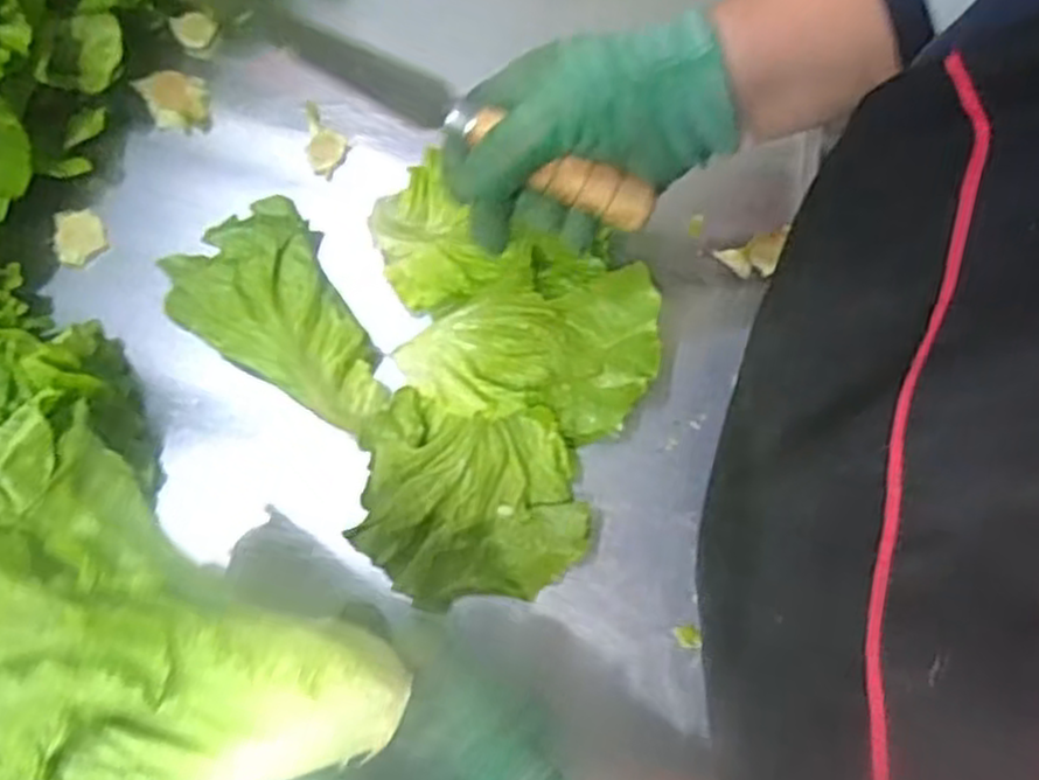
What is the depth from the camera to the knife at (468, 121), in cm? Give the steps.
Edge pixels: (243, 14), (648, 221)
True size across the line of sight ≈ 19.4 cm
Apparent size = sqrt((648 - 243)^2 + (221 - 14)^2) = 455 px
Focal length ≈ 900 px
Distance from the camera = focal length * true size / apparent size = 900 * 19.4 / 455 = 38.4 cm
